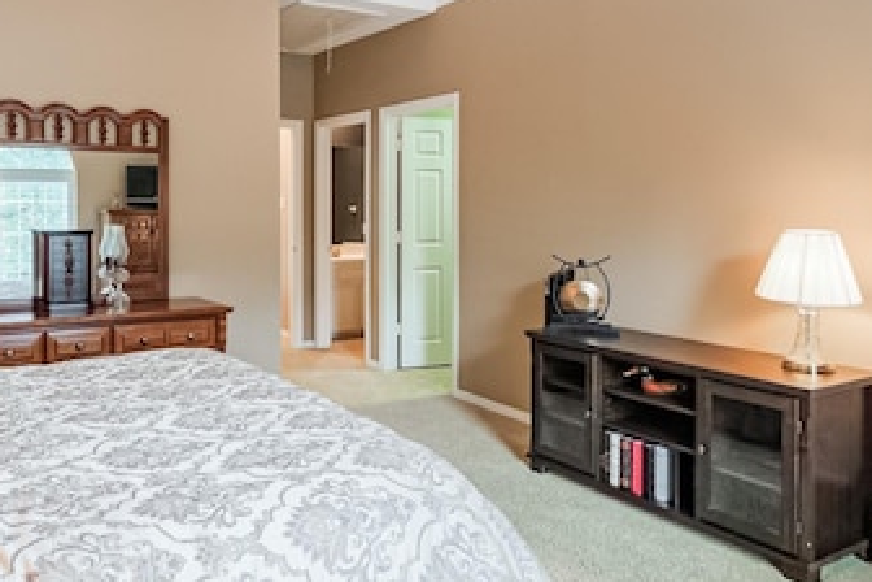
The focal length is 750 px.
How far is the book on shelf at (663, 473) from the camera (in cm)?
308.6
